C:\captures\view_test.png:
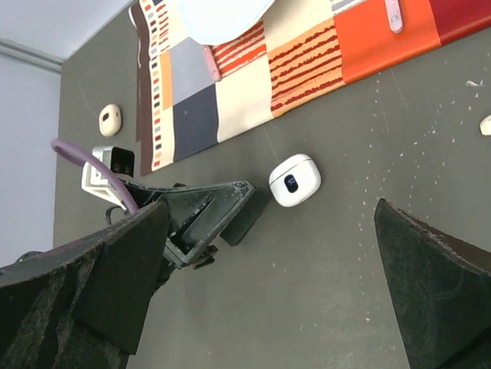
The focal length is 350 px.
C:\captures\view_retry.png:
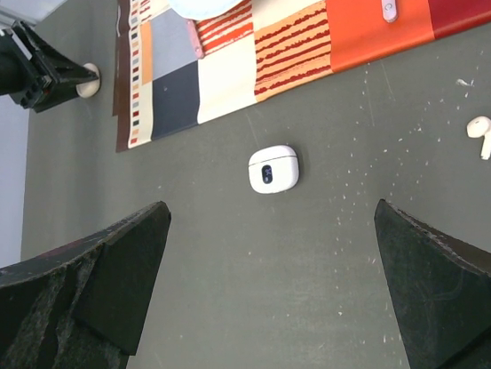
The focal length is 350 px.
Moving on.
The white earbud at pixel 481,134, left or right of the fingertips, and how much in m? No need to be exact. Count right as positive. 0.15
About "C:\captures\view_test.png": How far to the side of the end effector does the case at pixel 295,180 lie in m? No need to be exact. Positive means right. 0.02
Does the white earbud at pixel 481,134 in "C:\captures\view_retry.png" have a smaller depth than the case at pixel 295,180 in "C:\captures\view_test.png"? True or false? true
